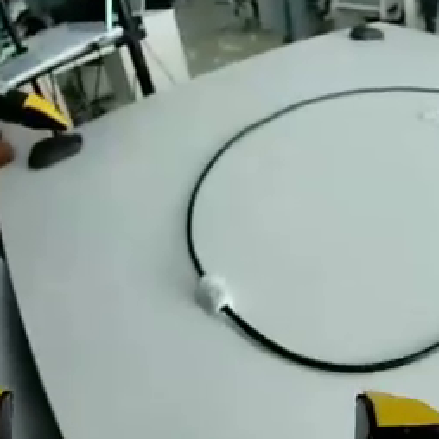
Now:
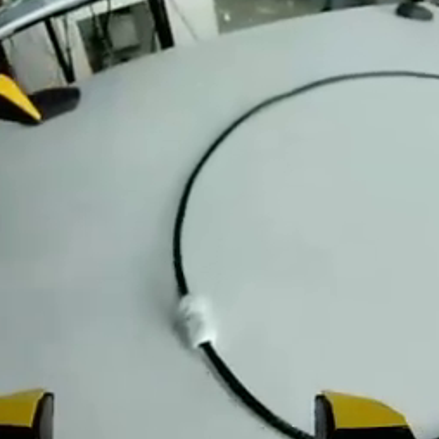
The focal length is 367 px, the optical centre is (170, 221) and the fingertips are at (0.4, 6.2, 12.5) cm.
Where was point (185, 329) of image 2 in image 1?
[208, 299]
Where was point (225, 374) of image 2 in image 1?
[245, 327]
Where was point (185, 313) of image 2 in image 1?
[206, 286]
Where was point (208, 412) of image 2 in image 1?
[233, 360]
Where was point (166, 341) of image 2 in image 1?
[191, 310]
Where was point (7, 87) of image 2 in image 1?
[40, 103]
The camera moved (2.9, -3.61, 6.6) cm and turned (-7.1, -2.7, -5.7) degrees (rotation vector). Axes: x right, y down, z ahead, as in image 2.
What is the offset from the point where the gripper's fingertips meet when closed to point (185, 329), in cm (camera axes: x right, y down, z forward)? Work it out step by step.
In image 1: (208, 299)
Lens distortion: small
Without the rotation = (208, 299) rotated by (7.1, 2.7, 5.7) degrees = (219, 257)
Disparity in y = 257 - 329 = -72 px
Pixels from centre = 257 - 221 = 36 px
Depth = (focal length * move down - pixels from centre * move ahead) / disparity = (367 * (-3.61) - 36 * 6.6) / (-72) = (-1324.87 - 237.6) / (-72) = -1562.47 / (-72) = 21.7 cm
Right of the camera: about 0.9 cm
Down from the camera: about 6.6 cm
Offset = (right, down, depth) - fingertips = (0.9, 6.6, 21.7) - (0.4, 6.2, 12.5) = (0.5, 0.4, 9.2) cm
Would closing now pinch that exact spot? no
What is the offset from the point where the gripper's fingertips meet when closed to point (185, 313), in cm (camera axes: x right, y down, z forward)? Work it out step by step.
In image 1: (206, 286)
Lens distortion: small
Without the rotation = (206, 286) rotated by (7.1, 2.7, 5.7) degrees = (219, 244)
Disparity in y = 244 - 313 = -69 px
Pixels from centre = 244 - 221 = 23 px
Depth = (focal length * move down - pixels from centre * move ahead) / disparity = (367 * (-3.61) - 23 * 6.6) / (-69) = (-1324.87 - 151.8) / (-69) = -1476.67 / (-69) = 21.4 cm
Right of the camera: about 0.9 cm
Down from the camera: about 5.5 cm
Offset = (right, down, depth) - fingertips = (0.9, 5.5, 21.4) - (0.4, 6.2, 12.5) = (0.5, -0.7, 8.9) cm
Would closing now pinch that exact spot? no
